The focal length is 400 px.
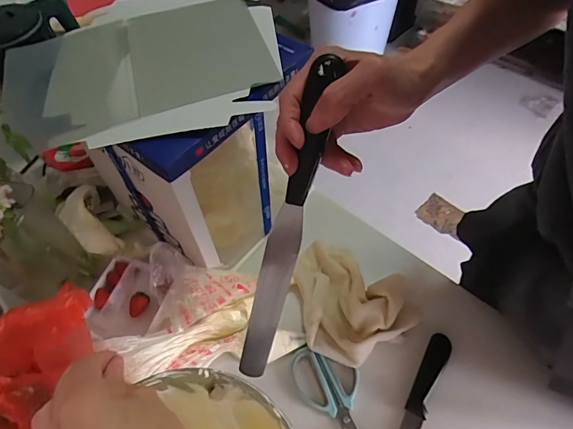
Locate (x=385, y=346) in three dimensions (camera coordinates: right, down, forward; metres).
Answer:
(0.142, 0.191, 0.590)

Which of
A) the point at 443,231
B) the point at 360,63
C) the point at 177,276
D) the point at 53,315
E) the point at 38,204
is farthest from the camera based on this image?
the point at 443,231

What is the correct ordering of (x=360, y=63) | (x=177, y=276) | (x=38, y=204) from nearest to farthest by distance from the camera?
(x=360, y=63) → (x=38, y=204) → (x=177, y=276)

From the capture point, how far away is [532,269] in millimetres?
470

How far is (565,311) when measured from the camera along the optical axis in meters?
0.446

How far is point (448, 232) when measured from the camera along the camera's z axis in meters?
1.615

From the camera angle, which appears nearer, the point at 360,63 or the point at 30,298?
the point at 360,63

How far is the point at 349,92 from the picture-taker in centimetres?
29.6

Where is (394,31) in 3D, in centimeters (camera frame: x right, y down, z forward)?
(58.0, -98.5, 219.8)

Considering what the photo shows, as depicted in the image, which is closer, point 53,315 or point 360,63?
point 360,63

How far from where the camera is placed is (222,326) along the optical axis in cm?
61.4

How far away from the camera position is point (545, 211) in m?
0.406

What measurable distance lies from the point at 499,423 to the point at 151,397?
18.84 inches

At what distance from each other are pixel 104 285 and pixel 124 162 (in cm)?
24.6

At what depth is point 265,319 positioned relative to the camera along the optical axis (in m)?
0.400

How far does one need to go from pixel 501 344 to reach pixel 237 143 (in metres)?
0.486

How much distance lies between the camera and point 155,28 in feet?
1.940

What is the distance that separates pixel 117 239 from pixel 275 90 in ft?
1.305

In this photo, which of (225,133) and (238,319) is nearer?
(225,133)

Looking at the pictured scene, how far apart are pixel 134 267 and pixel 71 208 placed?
15.1 cm

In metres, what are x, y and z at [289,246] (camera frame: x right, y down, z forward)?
(0.002, 0.029, 0.373)

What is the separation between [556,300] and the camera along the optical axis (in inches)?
17.81

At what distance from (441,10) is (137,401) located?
2.169 metres
